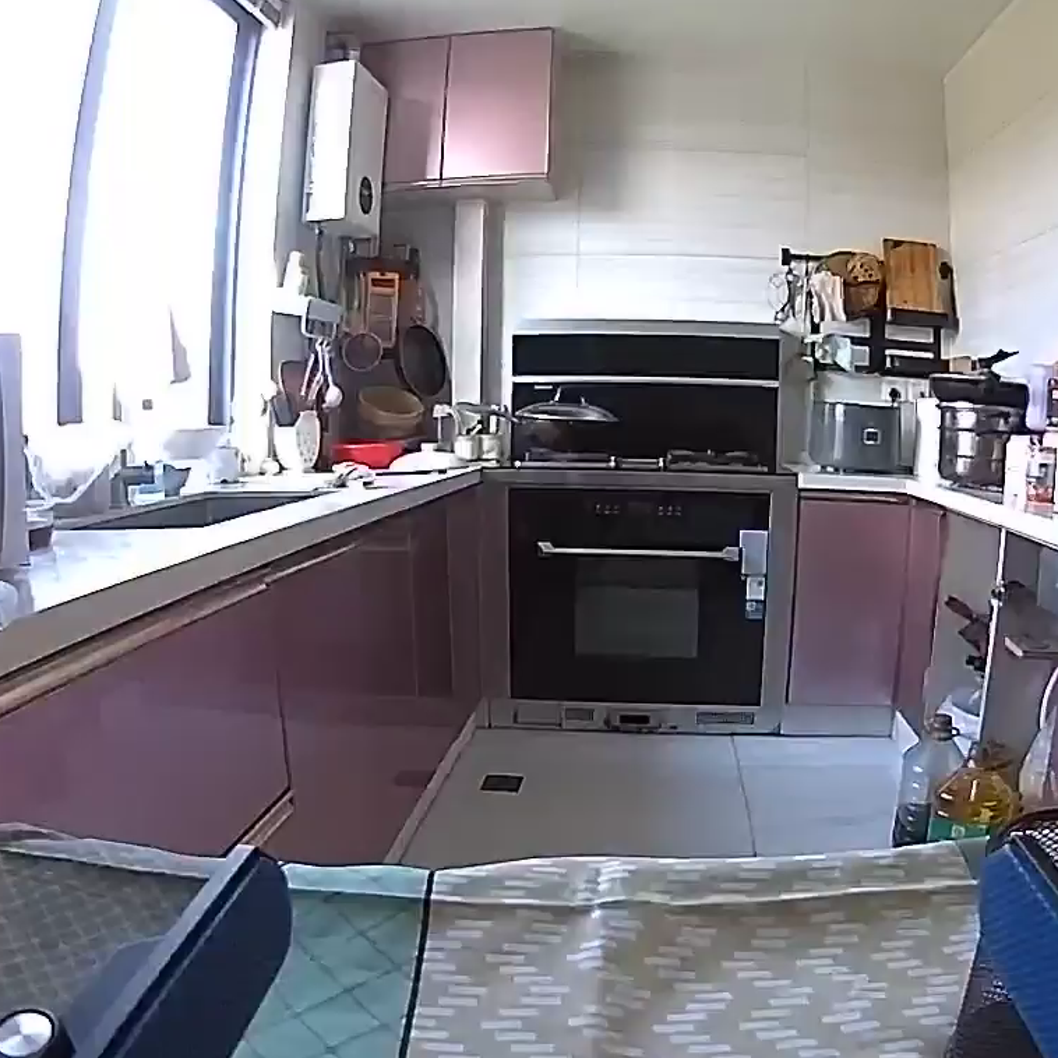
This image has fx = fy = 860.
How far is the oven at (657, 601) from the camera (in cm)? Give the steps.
Real span ≈ 82.9 cm
Endpoints: (504, 597), (788, 605)
Span in pixels = √((788 − 504)² + (605 − 597)²) = 284 px
Depth = focal length × real span ÷ span in pixels = 860 × 82.9 ÷ 284 = 251.0 cm
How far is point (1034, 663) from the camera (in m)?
1.705
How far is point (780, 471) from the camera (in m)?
2.524
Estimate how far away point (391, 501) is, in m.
1.599
